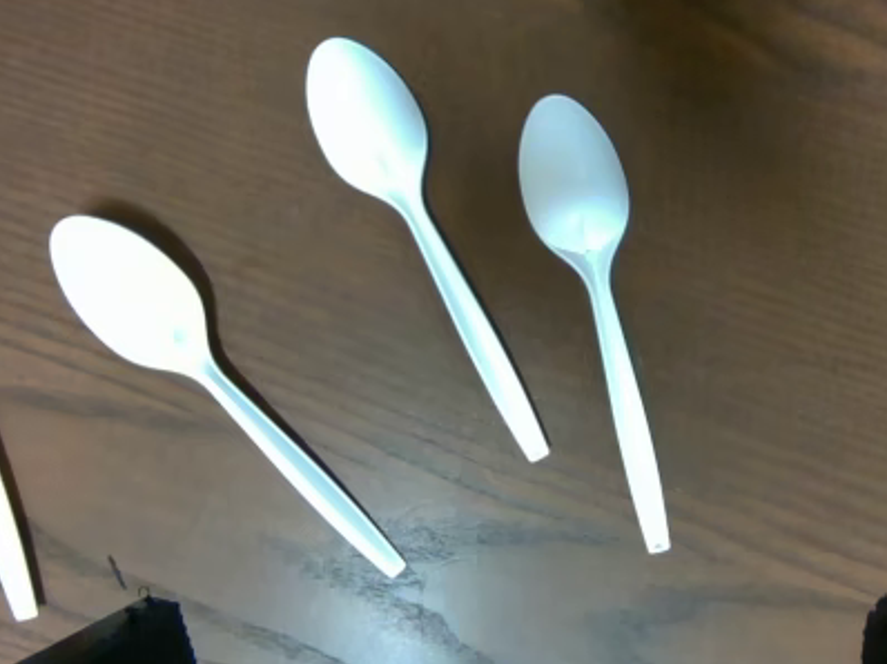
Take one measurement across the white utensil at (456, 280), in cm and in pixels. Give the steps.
True size ≈ 15.8 cm
Endpoints: (321, 43), (540, 426)
Size in pixels = √((540 − 321)² + (426 − 43)²) = 441 px
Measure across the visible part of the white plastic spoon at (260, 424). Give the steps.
True size ≈ 17.5 cm
Endpoints: (59, 223), (403, 566)
Size in pixels = √((403 − 59)² + (566 − 223)²) = 486 px
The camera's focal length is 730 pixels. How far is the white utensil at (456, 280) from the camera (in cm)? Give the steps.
Distance from the camera = focal length × true size / size in pixels = 730 × 15.8 / 441 = 26.2 cm
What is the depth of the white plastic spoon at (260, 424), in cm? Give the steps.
Distance from the camera = focal length × true size / size in pixels = 730 × 17.5 / 486 = 26.3 cm
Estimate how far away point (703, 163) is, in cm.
26.1
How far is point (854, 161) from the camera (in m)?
0.261
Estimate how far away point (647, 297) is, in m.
0.263
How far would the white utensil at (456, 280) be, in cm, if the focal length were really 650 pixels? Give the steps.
Distance from the camera = focal length × true size / size in pixels = 650 × 15.8 / 441 = 23.3 cm
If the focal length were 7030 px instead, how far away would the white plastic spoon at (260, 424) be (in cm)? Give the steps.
Distance from the camera = focal length × true size / size in pixels = 7030 × 17.5 / 486 = 253.1 cm
